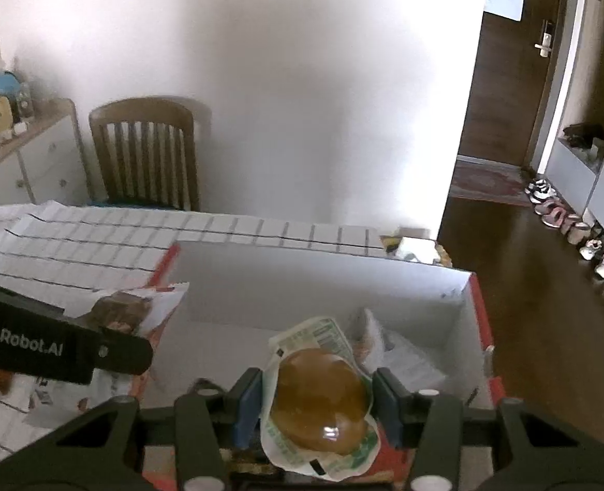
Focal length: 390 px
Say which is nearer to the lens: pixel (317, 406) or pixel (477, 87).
pixel (317, 406)
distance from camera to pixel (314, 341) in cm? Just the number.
14.2
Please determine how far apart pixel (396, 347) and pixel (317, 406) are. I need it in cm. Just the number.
24.5
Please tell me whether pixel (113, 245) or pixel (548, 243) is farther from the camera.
pixel (548, 243)
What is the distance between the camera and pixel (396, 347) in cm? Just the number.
34.1
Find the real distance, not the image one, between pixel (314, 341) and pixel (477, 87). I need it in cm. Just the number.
274.5
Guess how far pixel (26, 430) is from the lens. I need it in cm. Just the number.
27.7
